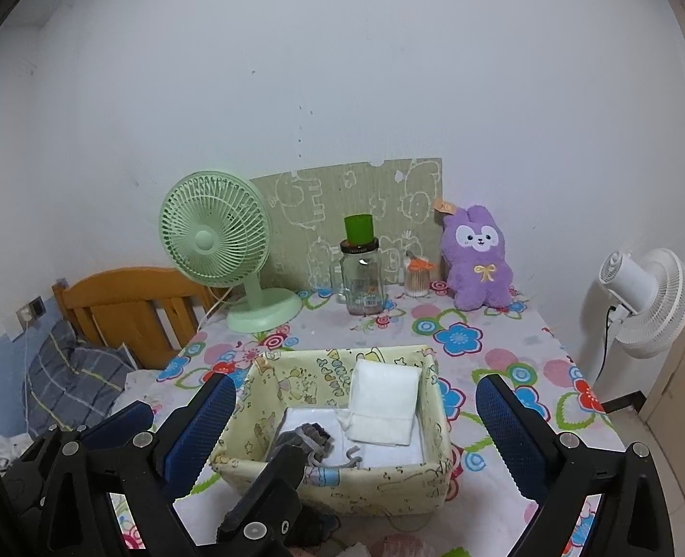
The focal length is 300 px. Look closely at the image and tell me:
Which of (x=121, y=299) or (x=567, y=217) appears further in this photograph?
(x=121, y=299)

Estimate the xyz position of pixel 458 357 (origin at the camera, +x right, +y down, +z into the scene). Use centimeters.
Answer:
(17.5, 11.8, 41.3)

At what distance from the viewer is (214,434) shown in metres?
0.087

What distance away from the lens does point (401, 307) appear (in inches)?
22.76

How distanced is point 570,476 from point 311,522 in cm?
22.7

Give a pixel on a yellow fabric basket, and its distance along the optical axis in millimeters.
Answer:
(376, 487), 177 millimeters

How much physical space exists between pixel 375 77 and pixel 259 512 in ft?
2.207

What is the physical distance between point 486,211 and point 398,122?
264mm

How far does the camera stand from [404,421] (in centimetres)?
27.3

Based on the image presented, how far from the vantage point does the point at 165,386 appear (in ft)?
1.412

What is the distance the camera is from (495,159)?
1.806 ft

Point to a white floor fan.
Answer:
[645,300]

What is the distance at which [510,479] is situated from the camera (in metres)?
0.213

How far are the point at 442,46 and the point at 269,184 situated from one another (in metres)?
0.501

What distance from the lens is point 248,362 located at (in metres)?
0.476

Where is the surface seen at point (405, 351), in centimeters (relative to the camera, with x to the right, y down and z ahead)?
(6.7, 7.8, 30.4)

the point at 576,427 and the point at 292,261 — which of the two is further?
the point at 292,261

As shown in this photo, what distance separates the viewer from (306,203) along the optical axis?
648 millimetres

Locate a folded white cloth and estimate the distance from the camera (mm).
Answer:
(381, 406), 278 mm

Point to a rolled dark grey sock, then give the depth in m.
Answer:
[304,437], 0.270 m

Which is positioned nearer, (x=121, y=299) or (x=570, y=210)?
(x=570, y=210)
